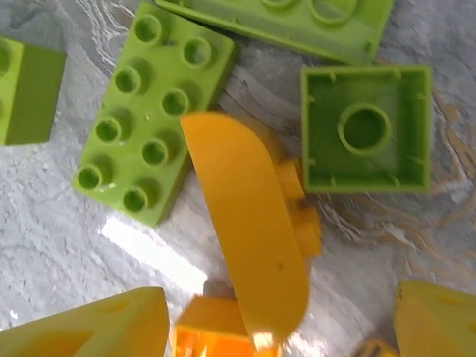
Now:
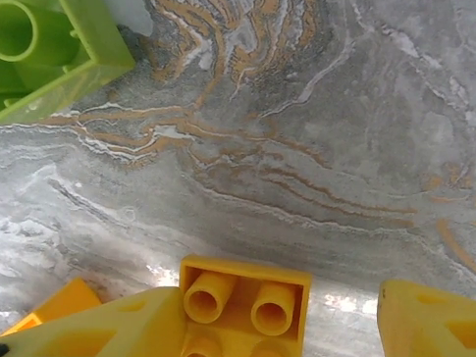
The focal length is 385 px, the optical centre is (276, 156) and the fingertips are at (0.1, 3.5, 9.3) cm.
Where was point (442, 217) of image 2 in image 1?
out of view
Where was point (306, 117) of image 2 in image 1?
out of view
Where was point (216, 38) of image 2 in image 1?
out of view
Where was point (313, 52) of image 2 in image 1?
out of view
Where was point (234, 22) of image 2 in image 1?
out of view
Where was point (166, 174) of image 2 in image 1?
[376, 263]
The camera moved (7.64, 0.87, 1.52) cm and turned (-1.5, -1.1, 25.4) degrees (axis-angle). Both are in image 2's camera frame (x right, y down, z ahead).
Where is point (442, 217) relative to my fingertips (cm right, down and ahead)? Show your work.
Match in image 1: out of view, so can't triangulate
Depth by eye ≈ 10.3 cm
Right of the camera = (x - centre x) * depth / focal length = (442 - 276) * 10.3 / 385 = 4.4 cm
Down from the camera = (y - centre y) * depth / focal length = (217 - 156) * 10.3 / 385 = 1.6 cm
From the fingertips = (right, down, depth) - fingertips = (4.4, 1.6, 10.3) - (0.1, 3.5, 9.3) = (4.3, -1.9, 1.0) cm
Between the fingers? no
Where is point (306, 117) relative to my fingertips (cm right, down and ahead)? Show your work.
Match in image 1: out of view, so can't triangulate
Depth by eye ≈ 10.2 cm
Right of the camera = (x - centre x) * depth / focal length = (306 - 276) * 10.2 / 385 = 0.8 cm
Down from the camera = (y - centre y) * depth / focal length = (117 - 156) * 10.2 / 385 = -1.0 cm
From the fingertips = (right, down, depth) - fingertips = (0.8, -1.0, 10.2) - (0.1, 3.5, 9.3) = (0.7, -4.5, 0.9) cm
Between the fingers? no
